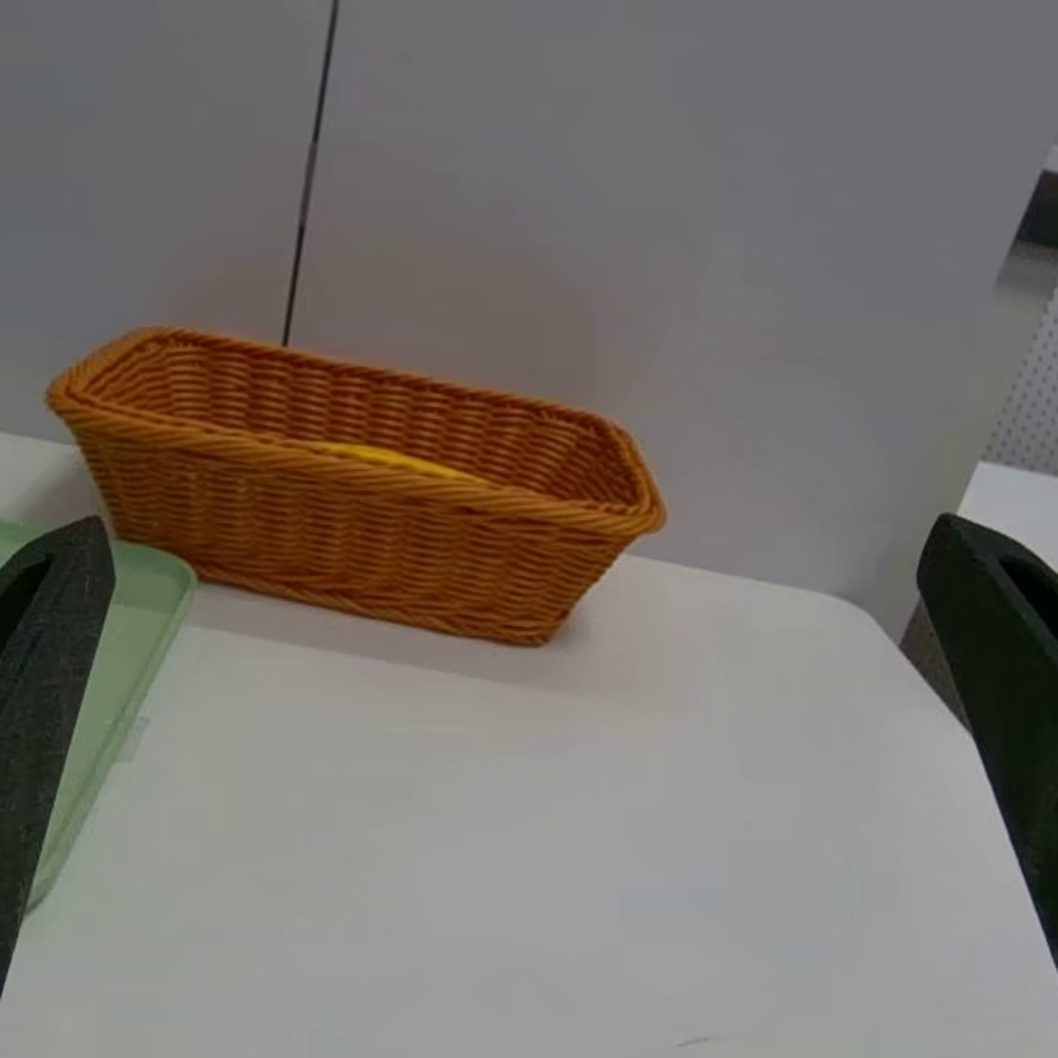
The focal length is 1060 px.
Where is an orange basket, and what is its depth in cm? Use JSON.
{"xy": [347, 489], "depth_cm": 47.6}
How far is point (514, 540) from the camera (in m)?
0.486
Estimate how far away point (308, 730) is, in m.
0.421
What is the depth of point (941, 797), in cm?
47.6
